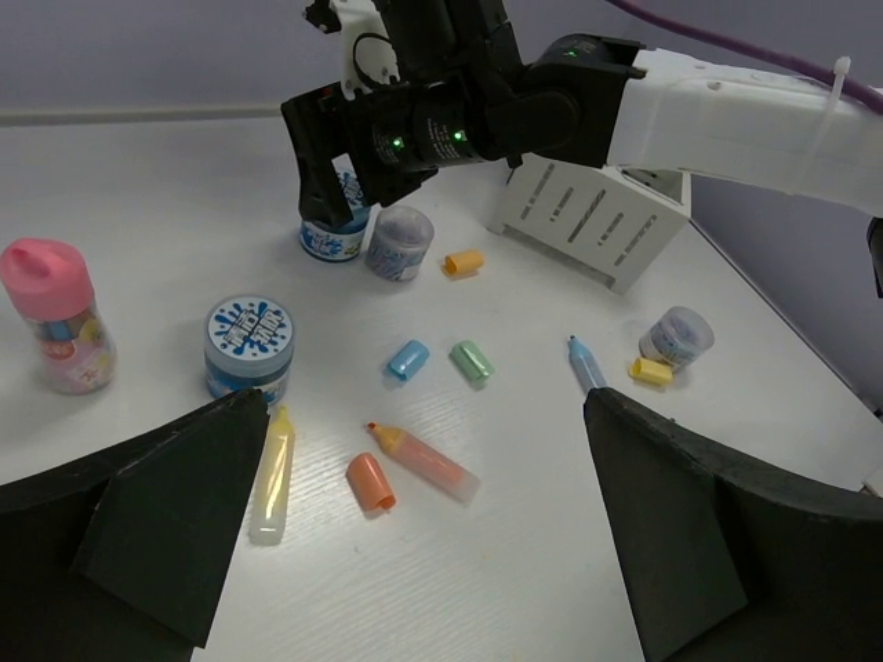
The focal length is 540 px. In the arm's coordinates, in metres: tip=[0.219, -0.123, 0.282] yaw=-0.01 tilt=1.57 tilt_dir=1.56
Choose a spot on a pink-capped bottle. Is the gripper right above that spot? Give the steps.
Pink-capped bottle: at (44, 275)
Spot straight below the gripper: (312, 612)
Error right in the image ~ -0.181 m
Error up in the image ~ 0.132 m
Image right, in the arm's axes = (cos(yaw), sin(yaw)) = (cos(-0.01), sin(-0.01)) = (1.000, -0.010)
Image up, in the arm's axes = (-sin(yaw), cos(yaw)) = (0.010, 1.000)
Move = error right * image right + error up * image up = -0.181 * (1.000, -0.010) + 0.132 * (0.010, 1.000) = (-0.180, 0.134) m
New position = tip + move = (0.219, -0.123) + (-0.180, 0.134) = (0.039, 0.011) m
Length of the move = sqrt((-0.180)**2 + 0.134**2) = 0.224 m
Lined up (within 0.02 m)? 0.224 >= 0.02, so no
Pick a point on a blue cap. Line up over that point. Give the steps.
Blue cap: at (411, 357)
Spot straight below the gripper: (312, 612)
Error right in the image ~ 0.056 m
Error up in the image ~ 0.210 m
Image right, in the arm's axes = (cos(yaw), sin(yaw)) = (cos(-0.01), sin(-0.01)) = (1.000, -0.010)
Image up, in the arm's axes = (-sin(yaw), cos(yaw)) = (0.010, 1.000)
Move = error right * image right + error up * image up = 0.056 * (1.000, -0.010) + 0.210 * (0.010, 1.000) = (0.058, 0.209) m
New position = tip + move = (0.219, -0.123) + (0.058, 0.209) = (0.277, 0.086) m
Length of the move = sqrt(0.058**2 + 0.209**2) = 0.217 m
Lined up to begin with (within 0.02 m)? 0.217 >= 0.02, so no
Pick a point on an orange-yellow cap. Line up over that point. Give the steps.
Orange-yellow cap: at (369, 483)
Spot straight below the gripper: (312, 612)
Error right in the image ~ 0.027 m
Error up in the image ~ 0.087 m
Image right, in the arm's axes = (cos(yaw), sin(yaw)) = (cos(-0.01), sin(-0.01)) = (1.000, -0.010)
Image up, in the arm's axes = (-sin(yaw), cos(yaw)) = (0.010, 1.000)
Move = error right * image right + error up * image up = 0.027 * (1.000, -0.010) + 0.087 * (0.010, 1.000) = (0.028, 0.087) m
New position = tip + move = (0.219, -0.123) + (0.028, 0.087) = (0.247, -0.036) m
Length of the move = sqrt(0.028**2 + 0.087**2) = 0.091 m
Lined up to begin with (within 0.02 m)? 0.091 >= 0.02, so no
